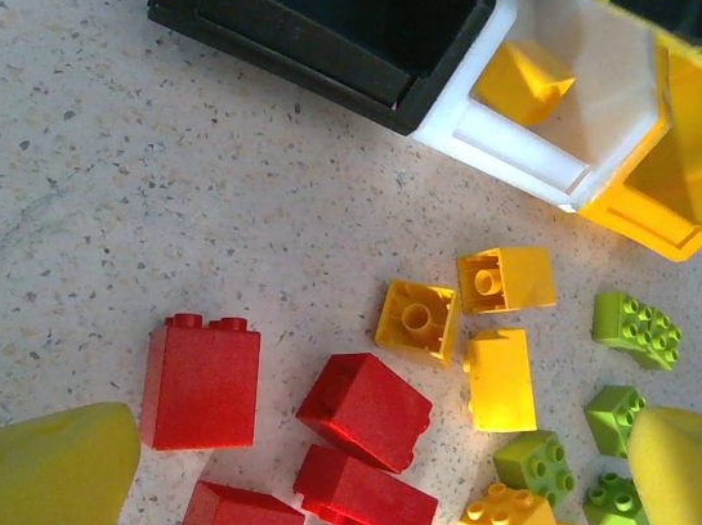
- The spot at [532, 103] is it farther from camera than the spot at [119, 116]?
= yes
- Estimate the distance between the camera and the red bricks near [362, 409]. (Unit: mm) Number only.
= 193
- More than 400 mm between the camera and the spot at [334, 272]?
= no
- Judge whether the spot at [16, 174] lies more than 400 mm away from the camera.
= no
